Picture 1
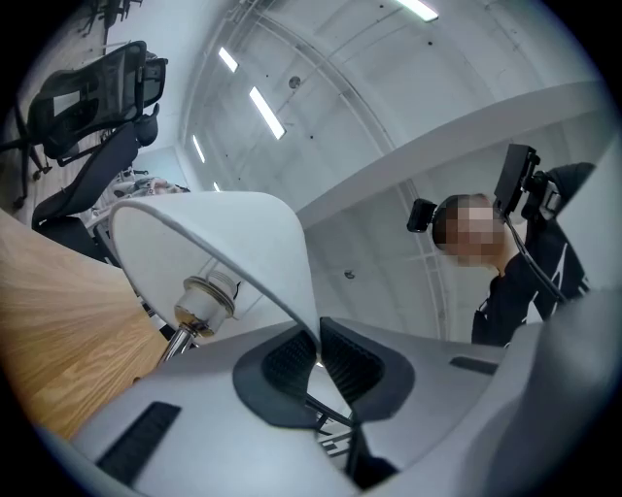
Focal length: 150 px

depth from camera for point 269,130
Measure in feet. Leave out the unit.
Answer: 9.4
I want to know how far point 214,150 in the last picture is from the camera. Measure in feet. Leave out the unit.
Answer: 14.4
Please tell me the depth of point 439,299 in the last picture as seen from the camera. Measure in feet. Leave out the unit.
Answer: 7.2
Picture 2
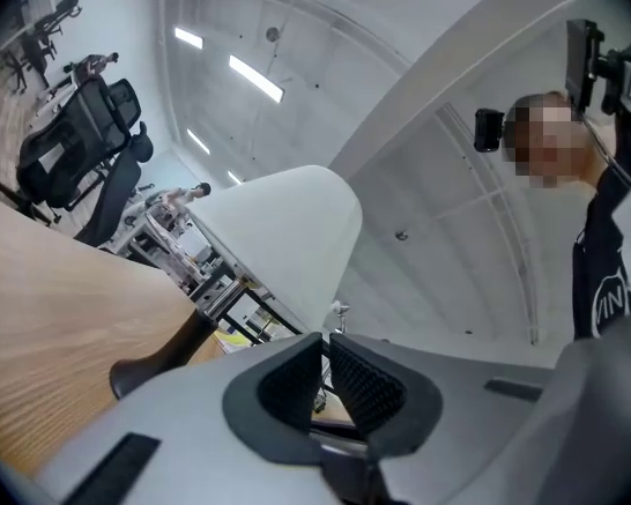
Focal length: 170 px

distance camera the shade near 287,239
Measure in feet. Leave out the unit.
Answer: 0.5
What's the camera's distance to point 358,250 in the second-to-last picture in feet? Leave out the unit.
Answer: 10.2
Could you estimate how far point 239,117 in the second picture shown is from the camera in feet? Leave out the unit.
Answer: 11.8
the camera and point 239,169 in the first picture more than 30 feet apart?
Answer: No
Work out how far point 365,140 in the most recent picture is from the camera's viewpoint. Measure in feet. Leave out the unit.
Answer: 3.6
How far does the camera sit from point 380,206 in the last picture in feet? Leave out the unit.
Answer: 10.4
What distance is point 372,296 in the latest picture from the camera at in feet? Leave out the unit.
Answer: 19.5
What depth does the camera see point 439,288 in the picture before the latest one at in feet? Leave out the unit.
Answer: 7.0
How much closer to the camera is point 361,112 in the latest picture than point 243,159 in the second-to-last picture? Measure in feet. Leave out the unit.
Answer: 5.5
